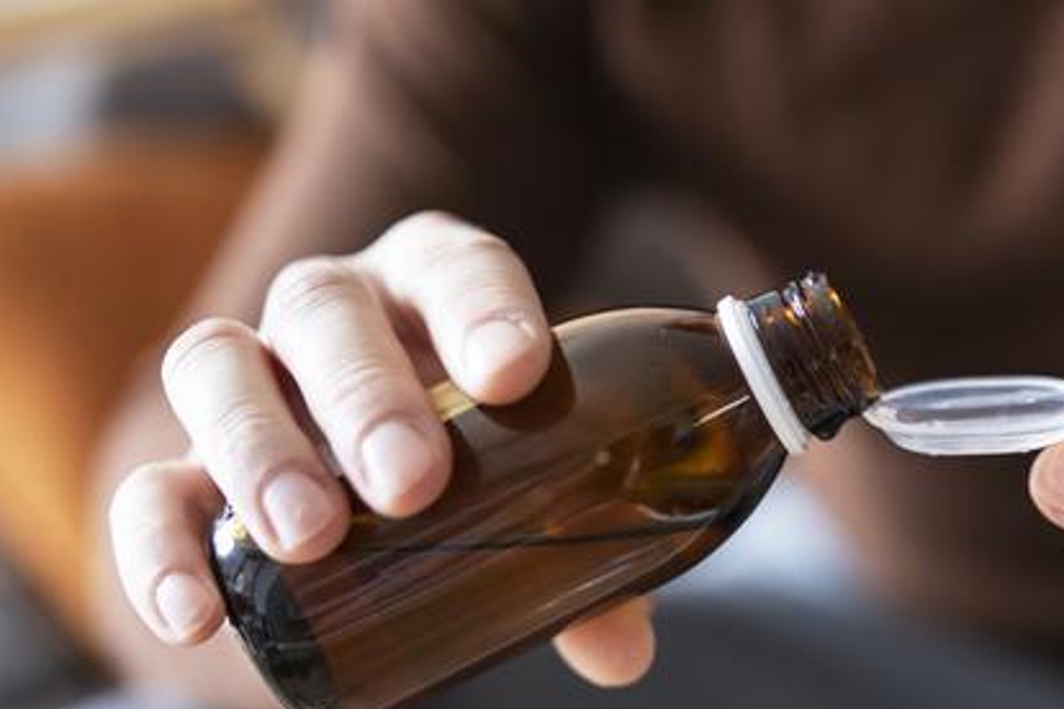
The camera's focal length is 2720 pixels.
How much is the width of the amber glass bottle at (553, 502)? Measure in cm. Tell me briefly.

I'd put it at 4.7 centimeters.

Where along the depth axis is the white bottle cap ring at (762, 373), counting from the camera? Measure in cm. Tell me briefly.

About 46.7 centimeters.

